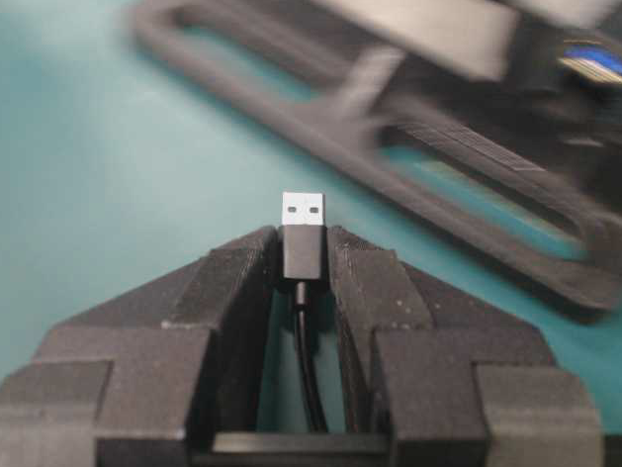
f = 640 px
the spot at pixel [136, 109] minus the spot at pixel [594, 52] depth ... 2.6 inches.
nearer to lens (the spot at pixel [515, 262] / the spot at pixel [181, 43]) ... The spot at pixel [515, 262].
Euclidean distance the spot at pixel [147, 86] to the spot at pixel [607, 148] ... 6.1 inches.
d(the spot at pixel [515, 262], the spot at pixel [136, 109]) ... 5.4 inches.
the spot at pixel [67, 115] depth (from camera) ... 8.8 inches.
the spot at pixel [607, 148] observed depth ... 7.0 inches.
the spot at pixel [147, 86] z distance from camera ... 9.2 inches.
distance the spot at pixel [67, 115] to the spot at pixel [594, 52] ... 6.6 inches.
